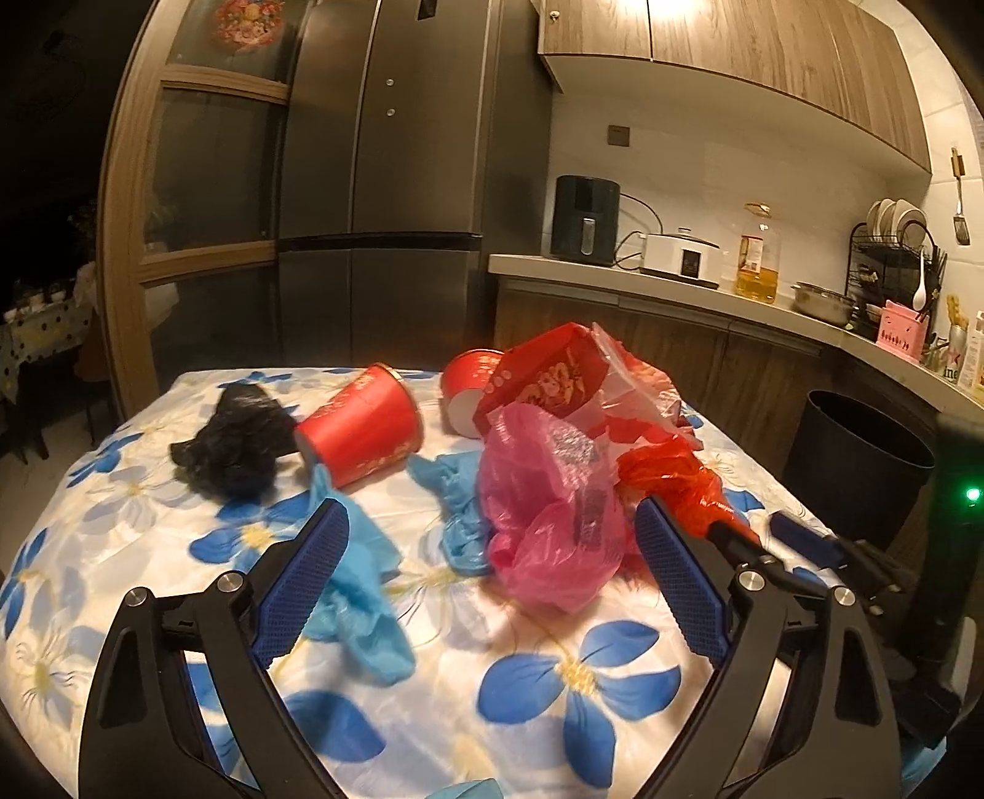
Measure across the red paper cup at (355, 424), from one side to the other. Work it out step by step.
Actual size ~ 6.5 cm
Edge pixels: (334, 397), (389, 465)
Size in pixels = sqrt((389 - 334)**2 + (465 - 397)**2) = 87 px
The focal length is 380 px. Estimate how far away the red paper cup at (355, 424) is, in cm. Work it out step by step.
Depth = focal length * actual size / size in pixels = 380 * 6.5 / 87 = 28.4 cm
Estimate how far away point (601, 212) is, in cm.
110.0
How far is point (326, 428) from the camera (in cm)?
24.1
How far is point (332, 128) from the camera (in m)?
0.823
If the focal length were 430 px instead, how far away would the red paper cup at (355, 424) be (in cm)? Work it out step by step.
Depth = focal length * actual size / size in pixels = 430 * 6.5 / 87 = 32.1 cm
